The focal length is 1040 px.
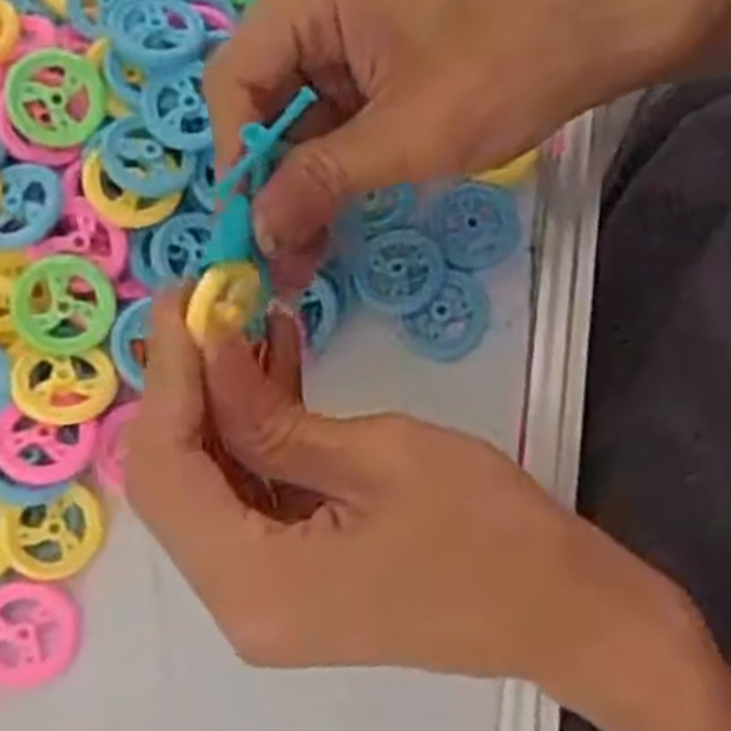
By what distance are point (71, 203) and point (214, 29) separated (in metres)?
0.075

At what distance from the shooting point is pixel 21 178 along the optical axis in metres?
0.324

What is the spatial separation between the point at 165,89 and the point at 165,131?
14mm

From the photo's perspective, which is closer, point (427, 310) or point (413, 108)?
point (413, 108)

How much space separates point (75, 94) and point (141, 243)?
0.167 feet

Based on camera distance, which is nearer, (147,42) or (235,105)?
(235,105)

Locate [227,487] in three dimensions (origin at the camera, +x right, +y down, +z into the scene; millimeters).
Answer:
(-30, 27, 232)

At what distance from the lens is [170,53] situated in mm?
328

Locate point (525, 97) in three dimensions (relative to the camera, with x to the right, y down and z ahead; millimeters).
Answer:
(42, -70, 265)

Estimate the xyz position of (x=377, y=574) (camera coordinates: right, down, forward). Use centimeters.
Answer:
(0.3, 4.5, 22.4)

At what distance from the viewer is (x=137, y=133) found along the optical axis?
12.98 inches

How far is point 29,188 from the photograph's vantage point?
32.3cm

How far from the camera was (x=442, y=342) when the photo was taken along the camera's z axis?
334 mm

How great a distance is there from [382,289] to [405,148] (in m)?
0.076

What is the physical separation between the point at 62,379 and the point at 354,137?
12.1 cm

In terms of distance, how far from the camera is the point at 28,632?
1.024 ft

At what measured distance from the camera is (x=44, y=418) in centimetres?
31.1

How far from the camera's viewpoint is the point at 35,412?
0.311 m

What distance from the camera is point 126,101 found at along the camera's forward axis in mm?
332

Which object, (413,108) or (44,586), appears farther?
(44,586)

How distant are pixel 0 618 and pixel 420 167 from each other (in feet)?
0.591
